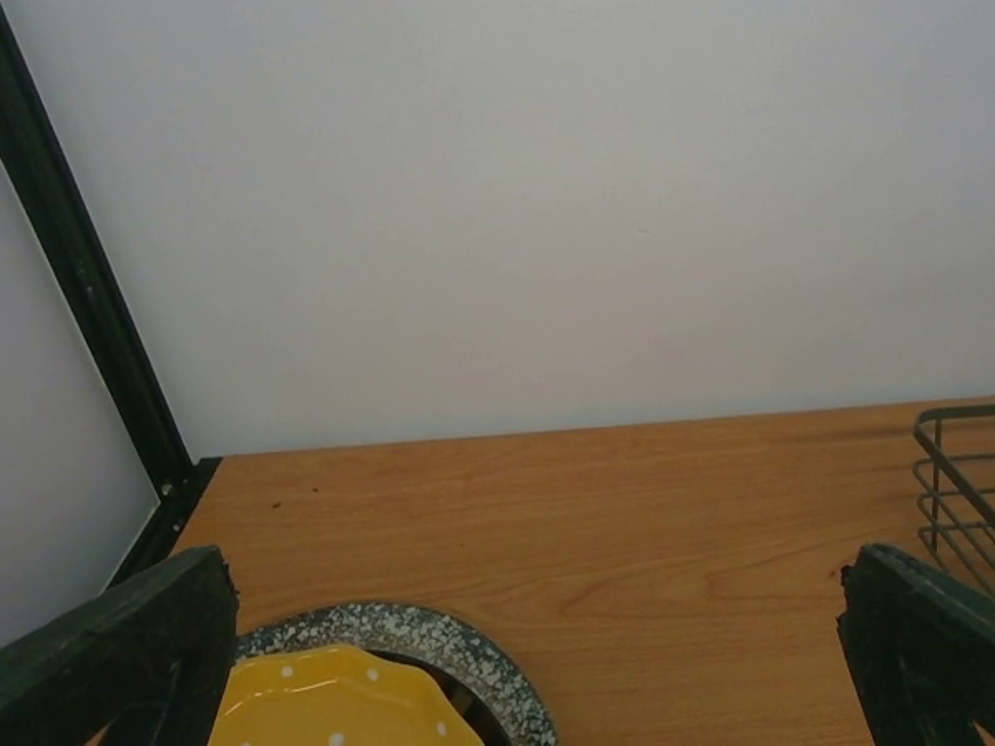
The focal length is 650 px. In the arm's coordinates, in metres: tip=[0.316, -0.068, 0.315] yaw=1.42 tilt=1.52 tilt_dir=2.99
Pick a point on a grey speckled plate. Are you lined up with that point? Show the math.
Grey speckled plate: at (441, 637)
Where the gripper would land, going straight down: below the picture
Gap right in the picture ≈ -0.071 m
Gap up in the picture ≈ 0.217 m
Picture right, in the arm's axes = (cos(yaw), sin(yaw)) = (cos(1.42), sin(1.42)) = (0.150, 0.989)
Picture up, in the arm's axes = (-sin(yaw), cos(yaw)) = (-0.989, 0.150)
Move = gap right · picture right + gap up · picture up = -0.071 · (0.150, 0.989) + 0.217 · (-0.989, 0.150) = (-0.225, -0.038) m
Target = tip + move = (0.316, -0.068) + (-0.225, -0.038) = (0.091, -0.106) m
Distance to move = √((-0.225)² + (-0.038)²) = 0.228 m
Lined up (within 0.02 m)? 0.228 ≥ 0.02, so no
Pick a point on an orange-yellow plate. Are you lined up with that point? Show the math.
Orange-yellow plate: at (324, 698)
Where the gripper would land, going straight down: below the picture
Gap right in the picture ≈ -0.122 m
Gap up in the picture ≈ 0.149 m
Picture right, in the arm's axes = (cos(yaw), sin(yaw)) = (cos(1.42), sin(1.42)) = (0.150, 0.989)
Picture up, in the arm's axes = (-sin(yaw), cos(yaw)) = (-0.989, 0.150)
Move = gap right · picture right + gap up · picture up = -0.122 · (0.150, 0.989) + 0.149 · (-0.989, 0.150) = (-0.166, -0.098) m
Target = tip + move = (0.316, -0.068) + (-0.166, -0.098) = (0.150, -0.166) m
Distance to move = √((-0.166)² + (-0.098)²) = 0.193 m
Lined up (within 0.02 m)? 0.193 ≥ 0.02, so no
